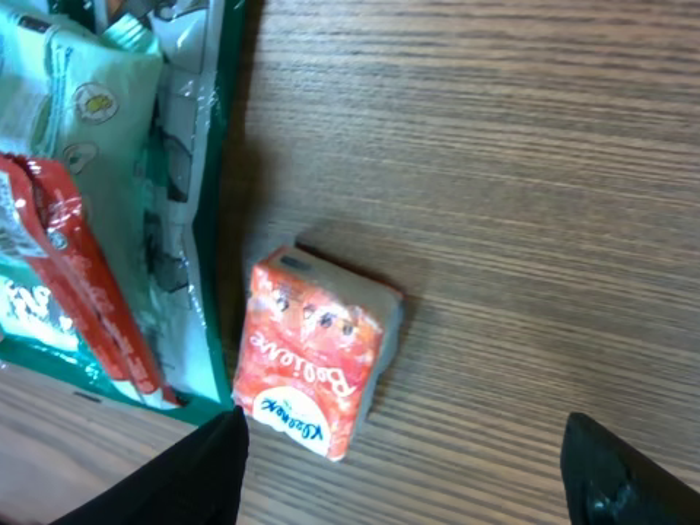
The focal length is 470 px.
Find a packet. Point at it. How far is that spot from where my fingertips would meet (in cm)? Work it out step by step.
Where the fingertips would meet: at (402, 435), depth ≈ 9.5 cm
Packet: at (323, 321), depth ≈ 16.5 cm
Forward = object depth − fingertip depth = 16.5 − 9.5 = 7.0 cm
Right of the fingertips ≈ -2.8 cm
Down from the fingertips ≈ -1.4 cm
Total distance = √(forward² + right² + down²) = √(7.0² + (-2.8)² + (-1.4)²) = 7.7 cm
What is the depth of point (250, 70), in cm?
17.2
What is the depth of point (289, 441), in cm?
23.1
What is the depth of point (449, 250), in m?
0.170
